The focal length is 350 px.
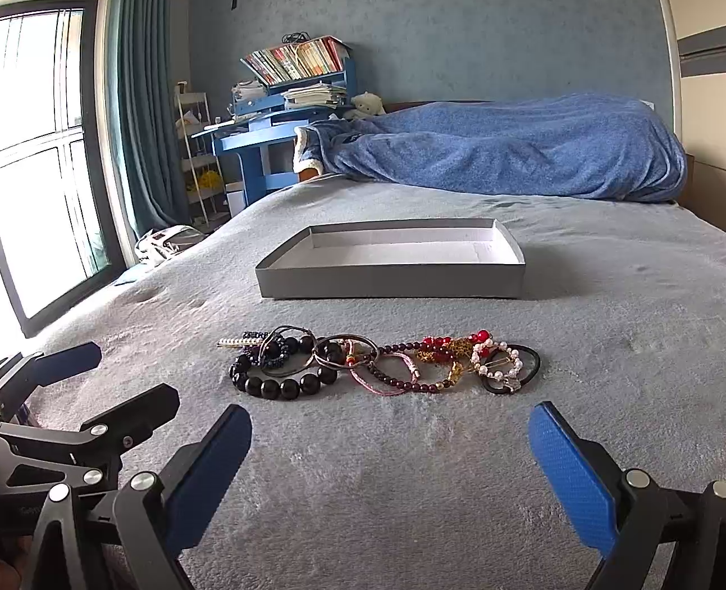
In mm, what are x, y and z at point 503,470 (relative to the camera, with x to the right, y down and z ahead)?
(74, 93, 156)

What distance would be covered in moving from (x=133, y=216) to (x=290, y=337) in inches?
78.03

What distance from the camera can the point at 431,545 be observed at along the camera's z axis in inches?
4.85

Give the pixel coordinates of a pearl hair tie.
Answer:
(505, 366)

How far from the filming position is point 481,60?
150.1 cm

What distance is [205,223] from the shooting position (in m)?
2.155

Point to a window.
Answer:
[25, 141]

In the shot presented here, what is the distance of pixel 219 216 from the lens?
2224 millimetres

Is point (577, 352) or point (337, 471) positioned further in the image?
point (577, 352)

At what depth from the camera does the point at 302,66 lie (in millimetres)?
1623

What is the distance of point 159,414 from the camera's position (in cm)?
13.2

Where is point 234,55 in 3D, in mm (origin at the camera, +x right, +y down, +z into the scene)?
(-907, -1654, 1843)

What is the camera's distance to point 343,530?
13.5 centimetres

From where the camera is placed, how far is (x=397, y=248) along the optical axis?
0.506 m

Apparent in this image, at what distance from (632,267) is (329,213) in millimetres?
634

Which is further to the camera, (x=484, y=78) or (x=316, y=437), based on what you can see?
(x=484, y=78)

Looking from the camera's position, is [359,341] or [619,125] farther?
[619,125]

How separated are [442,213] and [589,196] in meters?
0.566

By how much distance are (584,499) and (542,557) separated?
0.268 feet
